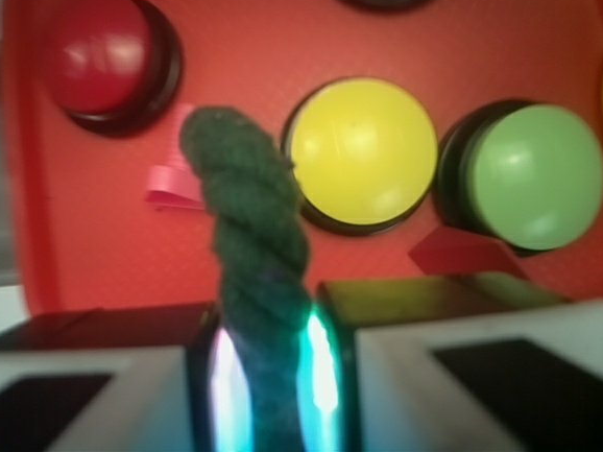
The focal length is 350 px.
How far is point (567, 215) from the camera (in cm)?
15.9
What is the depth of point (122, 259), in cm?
21.5
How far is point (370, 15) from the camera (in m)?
0.199
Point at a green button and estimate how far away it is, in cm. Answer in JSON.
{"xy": [536, 170], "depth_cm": 15.8}
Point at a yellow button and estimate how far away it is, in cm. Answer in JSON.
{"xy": [361, 139], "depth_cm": 16.1}
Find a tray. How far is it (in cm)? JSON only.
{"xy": [523, 23], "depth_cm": 19.1}
